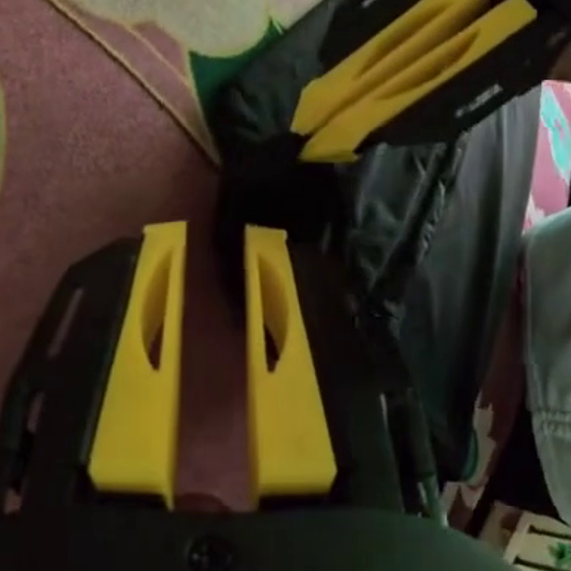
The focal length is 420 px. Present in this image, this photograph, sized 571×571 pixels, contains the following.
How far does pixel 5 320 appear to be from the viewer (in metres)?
0.169

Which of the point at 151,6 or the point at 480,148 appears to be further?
the point at 480,148

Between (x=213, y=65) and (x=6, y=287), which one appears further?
(x=213, y=65)

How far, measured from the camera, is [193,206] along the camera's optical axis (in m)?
0.229

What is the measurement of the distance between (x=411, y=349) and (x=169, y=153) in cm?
22.2

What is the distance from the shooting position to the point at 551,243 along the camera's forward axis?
43.3 cm

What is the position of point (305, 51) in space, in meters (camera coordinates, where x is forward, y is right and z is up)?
(0.281, 0.020, 0.173)

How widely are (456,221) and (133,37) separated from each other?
30.3cm

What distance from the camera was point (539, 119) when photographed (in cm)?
56.3

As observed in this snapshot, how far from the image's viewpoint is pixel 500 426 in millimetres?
416

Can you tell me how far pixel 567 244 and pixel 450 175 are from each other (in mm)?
182

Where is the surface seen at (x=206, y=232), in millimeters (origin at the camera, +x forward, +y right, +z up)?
(232, -45, 30)

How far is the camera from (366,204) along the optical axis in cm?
29.4

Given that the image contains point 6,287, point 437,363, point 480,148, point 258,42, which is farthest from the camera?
point 480,148

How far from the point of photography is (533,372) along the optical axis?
1.404 ft

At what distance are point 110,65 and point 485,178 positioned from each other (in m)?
0.372

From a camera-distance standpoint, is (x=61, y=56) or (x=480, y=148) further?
(x=480, y=148)

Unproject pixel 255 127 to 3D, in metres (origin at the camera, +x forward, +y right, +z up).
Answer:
(0.246, -0.017, 0.097)

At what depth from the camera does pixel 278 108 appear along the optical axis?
25.9 cm

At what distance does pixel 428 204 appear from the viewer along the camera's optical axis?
1.111ft

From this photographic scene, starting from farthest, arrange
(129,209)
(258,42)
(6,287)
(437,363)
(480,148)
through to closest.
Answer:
(480,148) → (437,363) → (258,42) → (129,209) → (6,287)

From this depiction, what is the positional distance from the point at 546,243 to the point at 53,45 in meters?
0.512

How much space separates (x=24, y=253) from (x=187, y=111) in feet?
0.416
